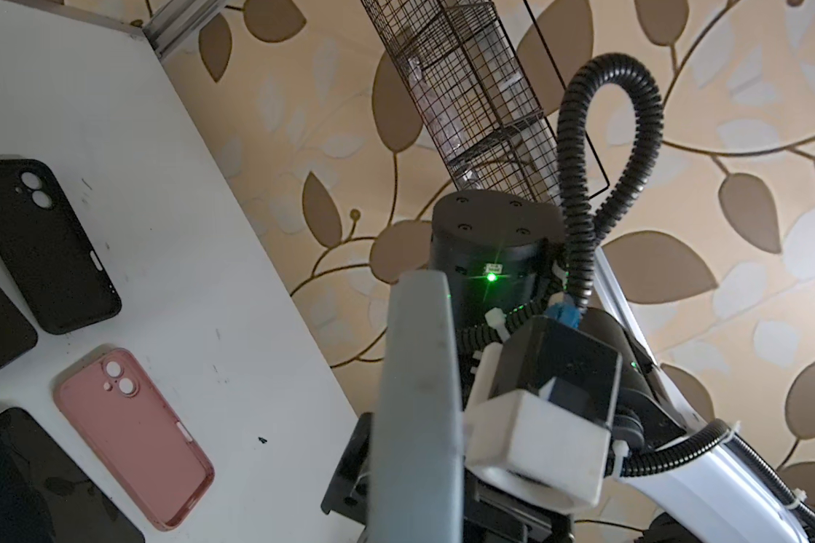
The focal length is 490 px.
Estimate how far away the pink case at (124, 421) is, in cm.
41.6
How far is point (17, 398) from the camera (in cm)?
36.6
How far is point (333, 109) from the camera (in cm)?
71.7
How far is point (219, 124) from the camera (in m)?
0.765
